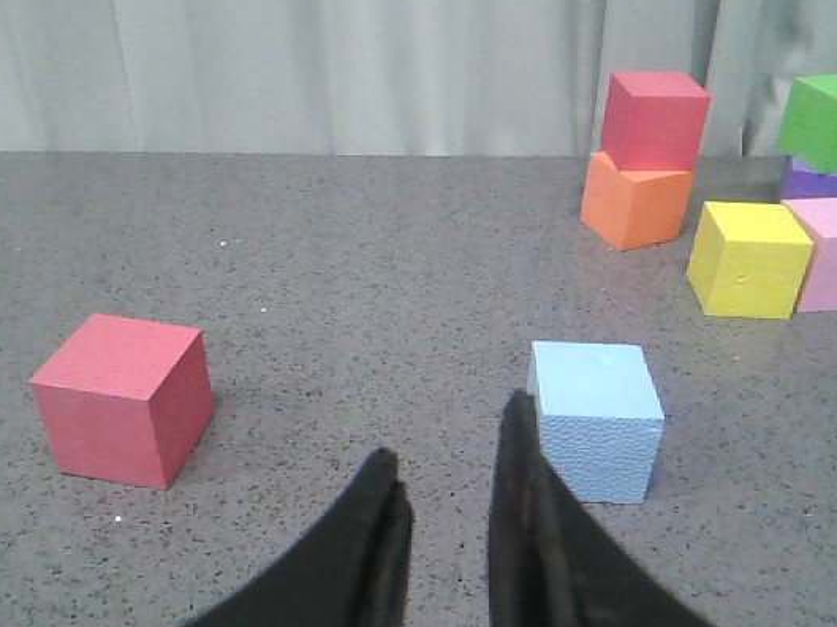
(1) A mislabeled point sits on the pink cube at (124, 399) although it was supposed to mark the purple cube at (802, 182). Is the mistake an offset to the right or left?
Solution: left
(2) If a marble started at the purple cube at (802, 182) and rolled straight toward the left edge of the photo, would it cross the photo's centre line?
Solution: yes
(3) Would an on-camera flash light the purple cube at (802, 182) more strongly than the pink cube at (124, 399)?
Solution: no
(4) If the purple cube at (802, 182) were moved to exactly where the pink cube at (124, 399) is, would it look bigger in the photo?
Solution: yes
